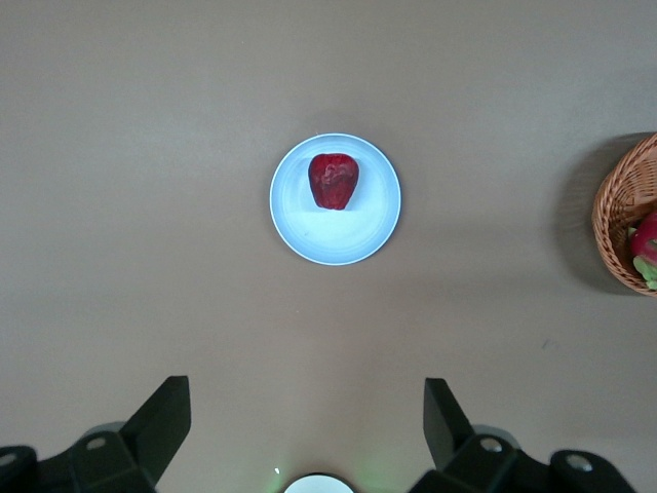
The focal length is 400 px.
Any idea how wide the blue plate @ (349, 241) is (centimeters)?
20.3 centimeters, roughly.

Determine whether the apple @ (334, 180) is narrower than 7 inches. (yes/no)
yes

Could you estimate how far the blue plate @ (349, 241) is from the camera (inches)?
I'd estimate 24.9 inches.

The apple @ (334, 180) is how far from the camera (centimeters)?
The depth is 55.4 centimeters.

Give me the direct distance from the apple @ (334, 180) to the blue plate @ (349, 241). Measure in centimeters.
Around 11.8 centimeters, point to point.

